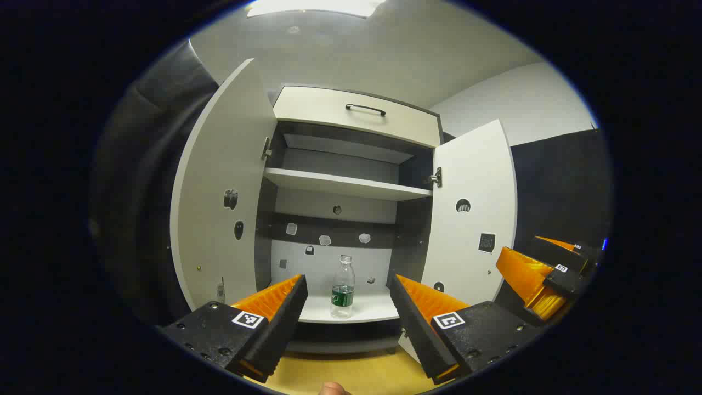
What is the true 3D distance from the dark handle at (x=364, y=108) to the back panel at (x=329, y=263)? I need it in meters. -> 0.617
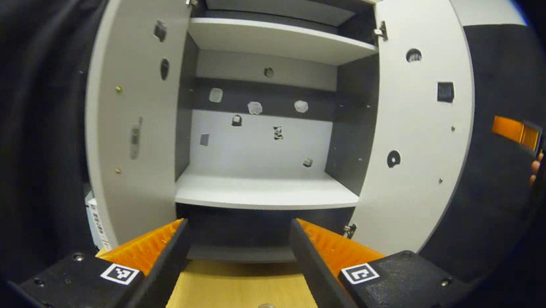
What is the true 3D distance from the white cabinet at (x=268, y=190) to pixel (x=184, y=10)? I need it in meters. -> 0.509
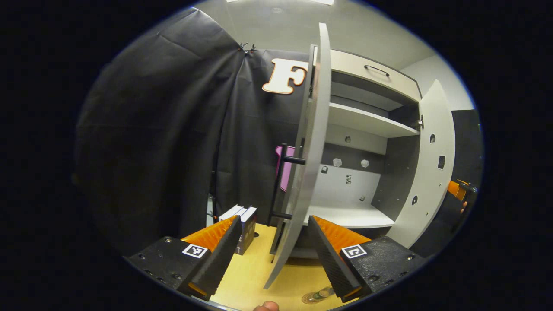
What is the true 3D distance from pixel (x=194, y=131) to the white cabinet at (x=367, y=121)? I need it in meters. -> 0.741
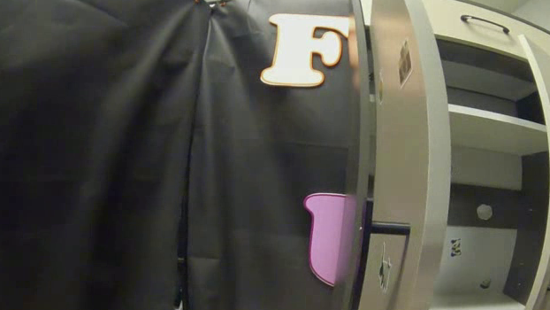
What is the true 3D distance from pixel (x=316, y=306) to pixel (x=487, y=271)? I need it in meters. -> 0.511
